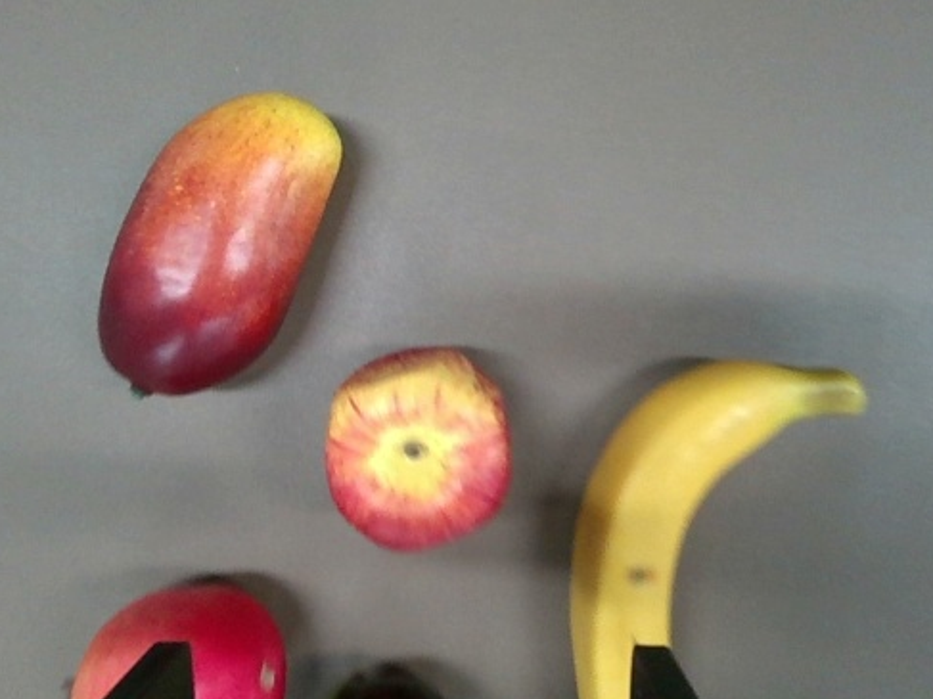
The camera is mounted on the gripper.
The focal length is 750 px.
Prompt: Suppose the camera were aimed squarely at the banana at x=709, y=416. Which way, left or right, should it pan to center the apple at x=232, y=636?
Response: left

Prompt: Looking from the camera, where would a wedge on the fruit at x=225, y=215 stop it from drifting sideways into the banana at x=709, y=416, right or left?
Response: right

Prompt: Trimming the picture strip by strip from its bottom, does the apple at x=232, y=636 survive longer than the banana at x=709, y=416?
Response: no

